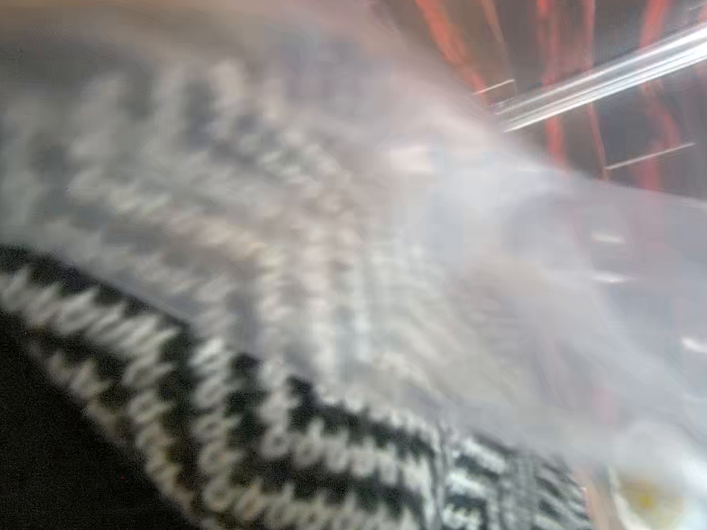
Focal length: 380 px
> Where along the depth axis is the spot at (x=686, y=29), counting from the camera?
0.50 m
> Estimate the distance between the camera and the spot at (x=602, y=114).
0.58 m
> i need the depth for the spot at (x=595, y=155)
0.59 m
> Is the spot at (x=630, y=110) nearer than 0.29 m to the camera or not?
Nope
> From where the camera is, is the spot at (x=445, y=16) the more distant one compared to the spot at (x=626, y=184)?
Nope
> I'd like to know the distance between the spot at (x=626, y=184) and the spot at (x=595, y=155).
0.06 m
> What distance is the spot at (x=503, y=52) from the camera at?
0.54 m
